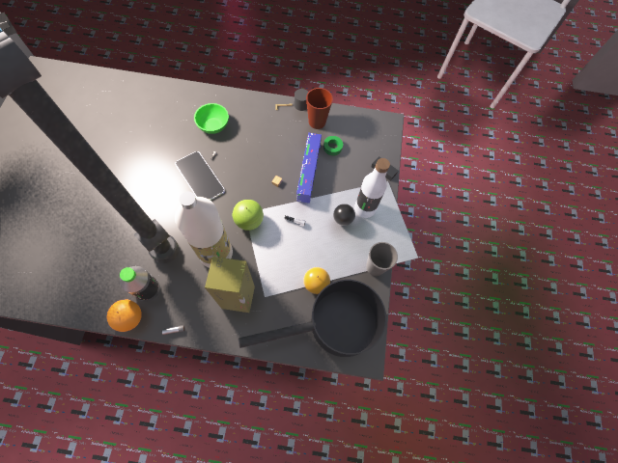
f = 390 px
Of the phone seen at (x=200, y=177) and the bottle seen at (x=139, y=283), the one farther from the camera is the phone.
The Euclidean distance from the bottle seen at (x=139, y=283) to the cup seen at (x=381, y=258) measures 0.591 m.
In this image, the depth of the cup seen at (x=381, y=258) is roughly 1.030 m.
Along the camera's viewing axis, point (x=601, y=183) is 2.280 m out.
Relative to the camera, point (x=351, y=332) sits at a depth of 0.968 m.
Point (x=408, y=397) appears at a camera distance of 1.794 m.
